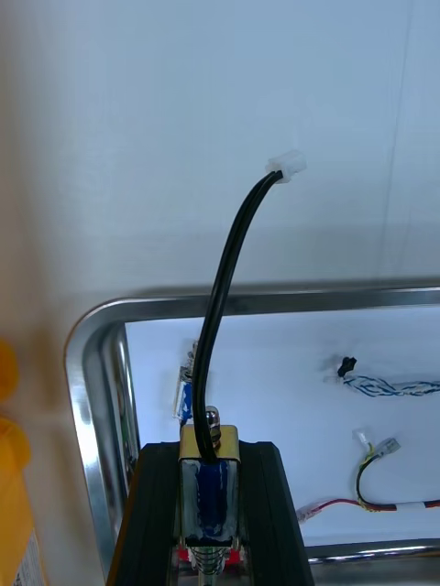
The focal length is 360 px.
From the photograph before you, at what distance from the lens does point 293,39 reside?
0.18 meters

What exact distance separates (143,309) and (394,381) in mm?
177

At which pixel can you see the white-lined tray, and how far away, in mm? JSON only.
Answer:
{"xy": [275, 301], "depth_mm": 187}

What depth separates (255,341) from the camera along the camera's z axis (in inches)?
8.92

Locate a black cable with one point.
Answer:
(225, 275)

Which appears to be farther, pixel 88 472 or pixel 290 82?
pixel 88 472

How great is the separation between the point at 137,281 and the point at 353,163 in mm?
138

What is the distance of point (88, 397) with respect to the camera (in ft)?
0.66

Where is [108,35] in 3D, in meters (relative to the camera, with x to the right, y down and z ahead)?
(-0.049, -0.120, 0.171)

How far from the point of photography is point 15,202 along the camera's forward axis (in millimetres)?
193

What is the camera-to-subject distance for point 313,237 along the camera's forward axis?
0.21 m

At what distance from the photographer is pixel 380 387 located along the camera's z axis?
0.24 m

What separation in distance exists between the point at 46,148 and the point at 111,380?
13.5 cm

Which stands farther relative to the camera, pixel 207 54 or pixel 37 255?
pixel 37 255

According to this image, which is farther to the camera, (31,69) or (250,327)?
(250,327)

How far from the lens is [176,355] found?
0.23 meters

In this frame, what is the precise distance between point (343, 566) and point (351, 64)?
0.35 m

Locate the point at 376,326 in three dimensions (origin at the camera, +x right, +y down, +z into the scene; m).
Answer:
(0.105, 0.027, 0.229)

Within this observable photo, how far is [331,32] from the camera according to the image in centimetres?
17.7
